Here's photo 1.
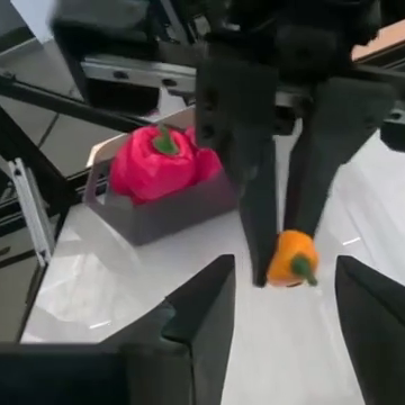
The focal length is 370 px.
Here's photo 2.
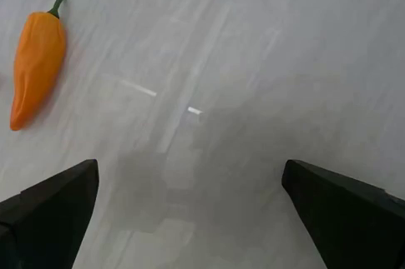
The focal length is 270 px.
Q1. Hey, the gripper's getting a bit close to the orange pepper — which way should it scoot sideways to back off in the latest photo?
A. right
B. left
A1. A. right

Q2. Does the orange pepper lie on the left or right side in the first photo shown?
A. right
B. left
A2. A. right

